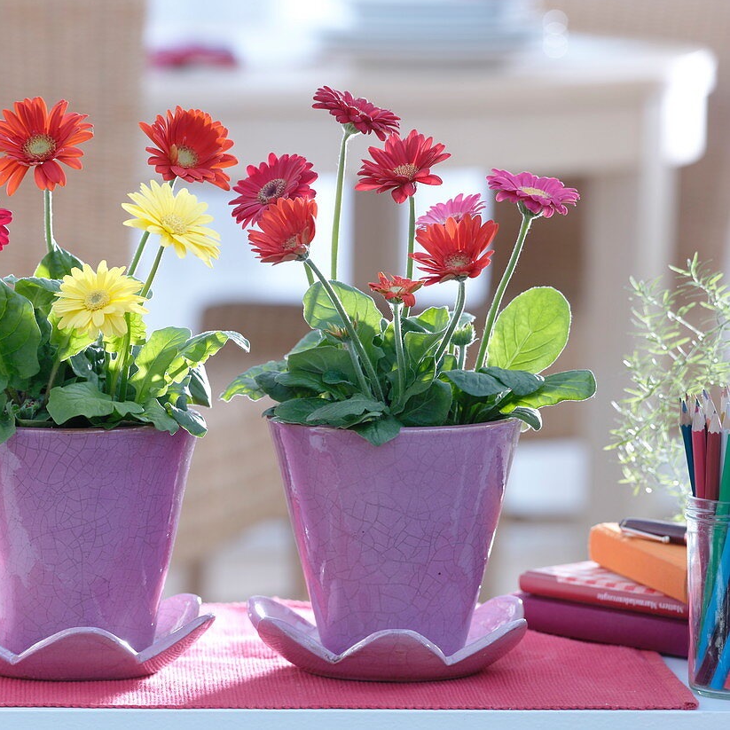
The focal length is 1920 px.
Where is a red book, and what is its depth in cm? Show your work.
Location: (599, 589)
Edges: (521, 575), (686, 608)
Apparent size = √((686 - 521)² + (608 - 575)²) = 168 px
Real size ≈ 10.5 cm
Depth = focal length · real size / apparent size = 1920 · 10.5 / 168 = 120.0 cm
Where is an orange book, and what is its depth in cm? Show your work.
Location: (640, 560)
Edges: (590, 537), (685, 580)
Apparent size = √((685 - 590)² + (580 - 537)²) = 104 px
Real size ≈ 6.5 cm
Depth = focal length · real size / apparent size = 1920 · 6.5 / 104 = 120.0 cm
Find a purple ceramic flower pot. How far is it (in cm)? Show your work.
Location: (395, 525)
Edges: (317, 624), (504, 419)
Apparent size = √((504 - 317)² + (624 - 419)²) = 277 px
Real size ≈ 15.3 cm
Depth = focal length · real size / apparent size = 1920 · 15.3 / 277 = 106.1 cm
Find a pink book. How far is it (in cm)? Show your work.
Location: (606, 625)
Edges: (524, 610), (688, 639)
Apparent size = √((688 - 524)² + (639 - 610)²) = 167 px
Real size ≈ 10.2 cm
Depth = focal length · real size / apparent size = 1920 · 10.2 / 167 = 117.3 cm
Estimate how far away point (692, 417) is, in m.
1.063
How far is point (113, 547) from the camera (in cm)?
105.5
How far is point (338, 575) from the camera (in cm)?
106.7
